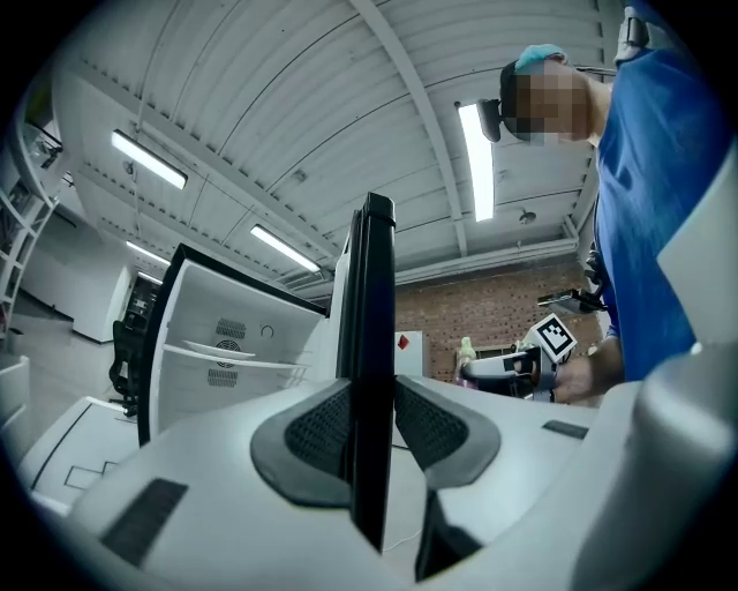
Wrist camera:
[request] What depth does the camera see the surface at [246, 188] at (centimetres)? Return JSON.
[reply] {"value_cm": 158.7}
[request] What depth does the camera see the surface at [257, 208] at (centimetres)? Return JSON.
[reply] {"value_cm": 203.2}
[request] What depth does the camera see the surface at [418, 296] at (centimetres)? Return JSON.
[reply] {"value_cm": 303.9}
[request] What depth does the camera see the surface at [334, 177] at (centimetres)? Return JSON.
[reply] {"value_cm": 168.3}
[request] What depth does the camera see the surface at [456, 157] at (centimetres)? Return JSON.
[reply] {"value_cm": 136.7}
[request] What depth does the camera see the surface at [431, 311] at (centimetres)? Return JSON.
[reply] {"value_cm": 282.2}
